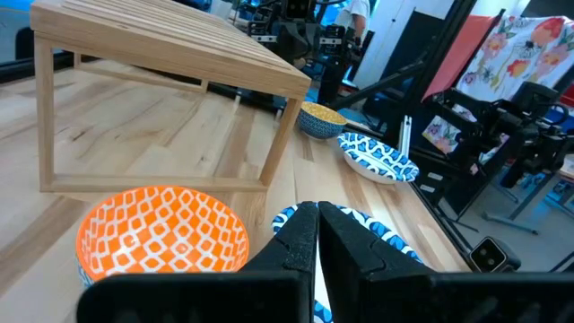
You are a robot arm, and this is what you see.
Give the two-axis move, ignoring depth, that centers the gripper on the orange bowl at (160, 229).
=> left: 0.127m; down: 0.088m
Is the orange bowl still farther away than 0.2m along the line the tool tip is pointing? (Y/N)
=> N
